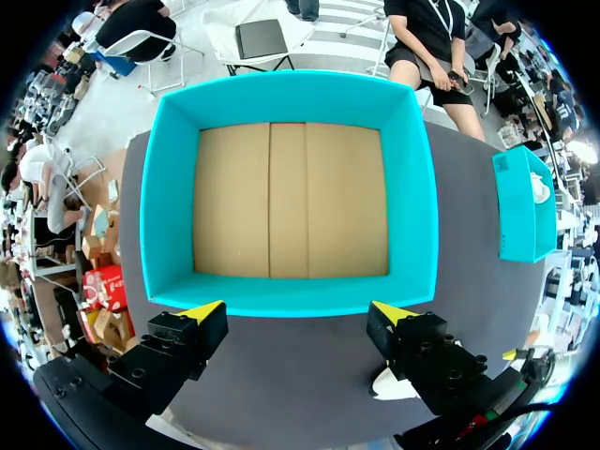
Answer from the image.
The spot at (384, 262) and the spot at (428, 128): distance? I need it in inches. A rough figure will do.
13 in.
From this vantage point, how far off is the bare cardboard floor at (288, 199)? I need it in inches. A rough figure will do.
13 in.
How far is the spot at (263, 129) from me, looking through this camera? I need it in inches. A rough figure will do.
13 in.
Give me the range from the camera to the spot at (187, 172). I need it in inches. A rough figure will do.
12 in.
